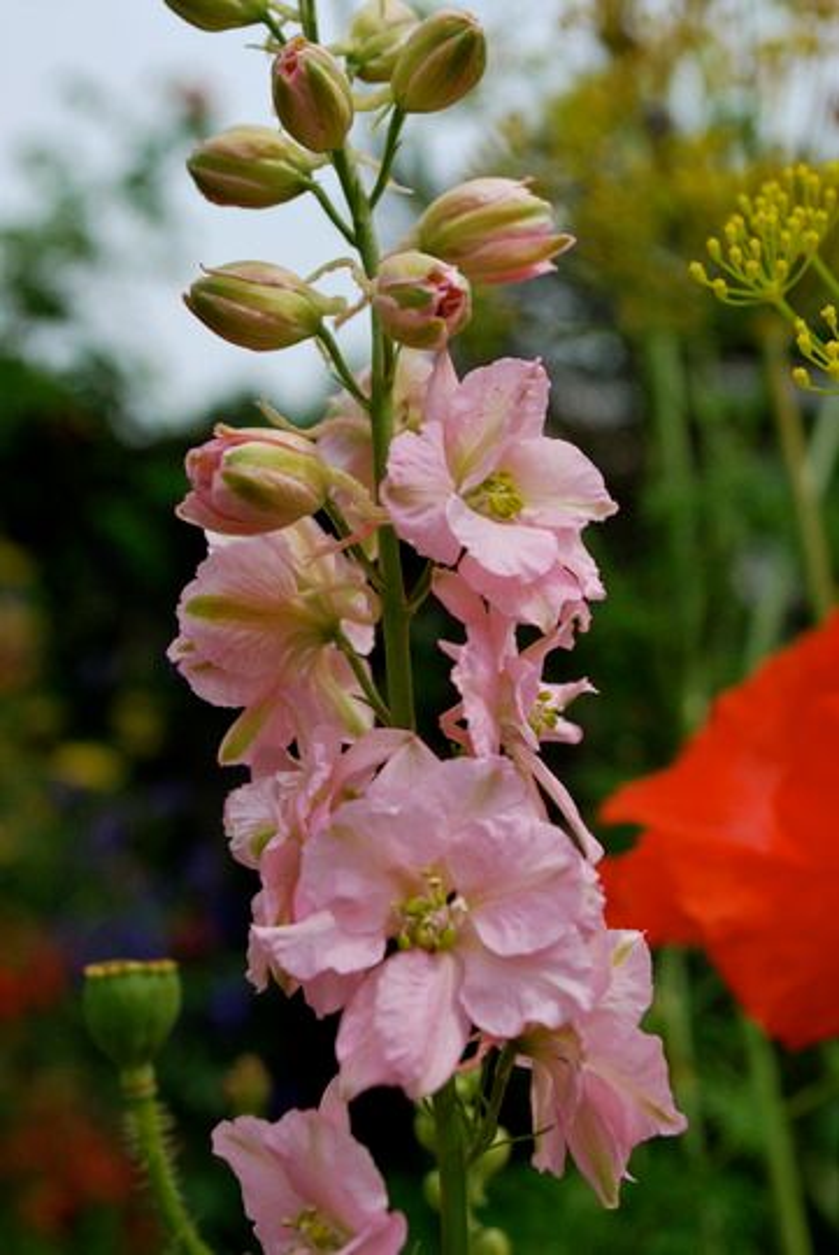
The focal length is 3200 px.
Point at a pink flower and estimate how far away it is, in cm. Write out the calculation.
Position in the image: (440, 919)
Edges: (347, 1093), (519, 777)
Span in pixels = sqrt((519 - 347)^2 + (1093 - 777)^2) = 360 px
Real span: about 3.8 cm
Distance = focal length * real span / span in pixels = 3200 * 3.8 / 360 = 33.8 cm
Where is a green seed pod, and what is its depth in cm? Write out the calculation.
Position in the image: (131, 1007)
Edges: (122, 1070), (140, 963)
Span in pixels = sqrt((140 - 122)^2 + (1070 - 963)^2) = 109 px
Real span: about 1.4 cm
Distance = focal length * real span / span in pixels = 3200 * 1.4 / 109 = 41.1 cm
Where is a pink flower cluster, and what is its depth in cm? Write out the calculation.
Position in the image: (407, 821)
Edges: (400, 1239), (414, 375)
Span in pixels = sqrt((414 - 400)^2 + (1239 - 375)^2) = 864 px
Real span: about 9.4 cm
Distance = focal length * real span / span in pixels = 3200 * 9.4 / 864 = 34.8 cm
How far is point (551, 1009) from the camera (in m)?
0.329
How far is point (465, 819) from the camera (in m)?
0.340
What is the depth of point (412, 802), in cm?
34.0
